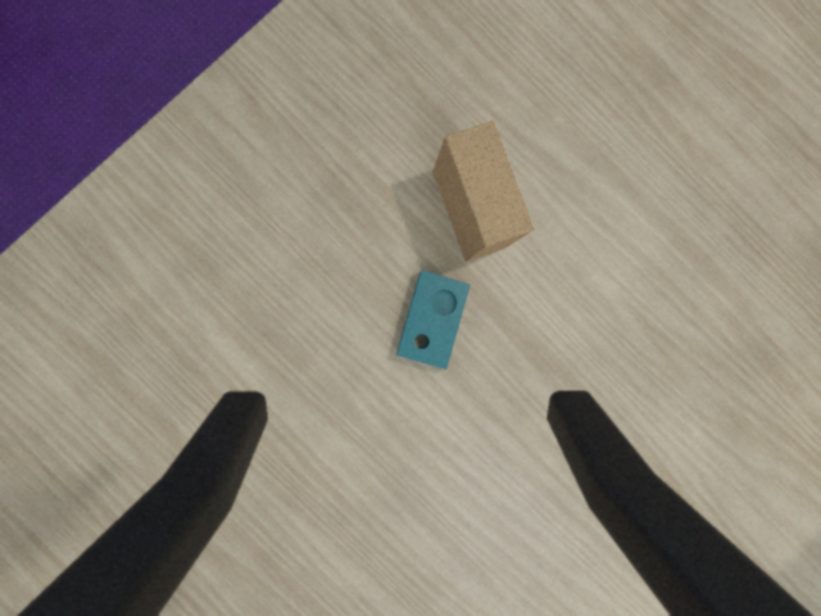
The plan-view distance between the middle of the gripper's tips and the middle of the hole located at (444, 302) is 0.058 m.
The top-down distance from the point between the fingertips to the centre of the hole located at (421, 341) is 0.029 m.
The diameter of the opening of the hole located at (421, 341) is 0.011 m.
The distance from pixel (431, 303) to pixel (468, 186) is 0.092 m.
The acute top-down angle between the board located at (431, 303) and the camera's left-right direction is 74°.
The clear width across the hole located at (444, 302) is 0.019 m.
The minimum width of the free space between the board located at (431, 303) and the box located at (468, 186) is 0.017 m.
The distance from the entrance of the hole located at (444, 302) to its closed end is 0.005 m.
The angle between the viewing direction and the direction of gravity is 5°.
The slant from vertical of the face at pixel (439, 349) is 90°.
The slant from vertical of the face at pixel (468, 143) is 90°.
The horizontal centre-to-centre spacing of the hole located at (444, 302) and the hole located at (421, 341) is 0.033 m.
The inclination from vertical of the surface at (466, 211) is 1°.
